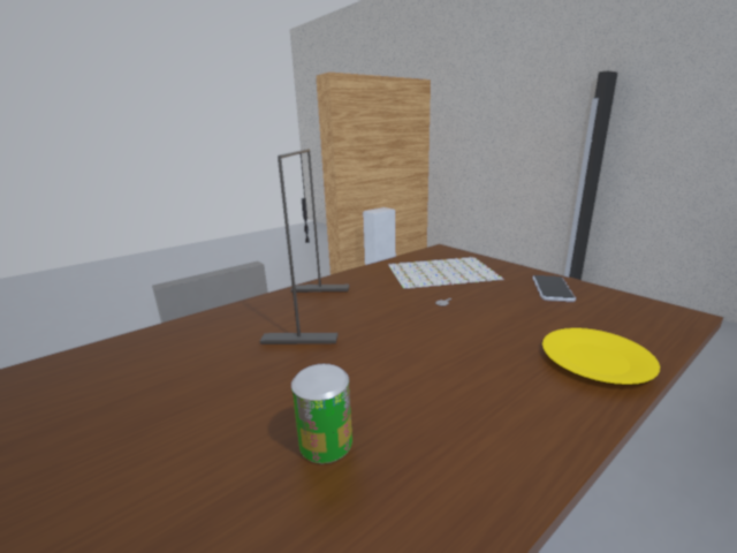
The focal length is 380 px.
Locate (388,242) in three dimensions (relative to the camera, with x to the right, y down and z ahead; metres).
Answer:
(0.125, -0.211, 2.360)

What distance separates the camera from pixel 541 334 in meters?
0.798

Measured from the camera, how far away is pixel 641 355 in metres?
0.691

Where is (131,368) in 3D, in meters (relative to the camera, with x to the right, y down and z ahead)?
(-0.455, 0.176, 0.731)

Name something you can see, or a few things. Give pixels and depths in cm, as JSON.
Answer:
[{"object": "phone", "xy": [553, 288], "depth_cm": 100.2}, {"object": "plate", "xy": [601, 356], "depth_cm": 70.8}, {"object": "can", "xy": [323, 413], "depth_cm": 47.0}]

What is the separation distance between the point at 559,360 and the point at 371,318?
39.9 cm

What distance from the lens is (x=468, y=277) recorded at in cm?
112.2

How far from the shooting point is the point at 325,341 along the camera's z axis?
2.581 ft

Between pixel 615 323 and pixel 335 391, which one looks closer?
pixel 335 391

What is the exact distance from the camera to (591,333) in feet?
2.521

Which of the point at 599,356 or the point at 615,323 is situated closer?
the point at 599,356

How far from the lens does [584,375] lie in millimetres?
637

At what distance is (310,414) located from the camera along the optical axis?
47.2cm

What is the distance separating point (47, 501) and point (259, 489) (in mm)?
257

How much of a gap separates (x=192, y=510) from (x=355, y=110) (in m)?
2.378

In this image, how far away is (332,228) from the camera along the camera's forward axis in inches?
103.90

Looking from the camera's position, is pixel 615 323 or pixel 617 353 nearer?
pixel 617 353

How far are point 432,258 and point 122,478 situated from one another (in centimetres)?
101.8
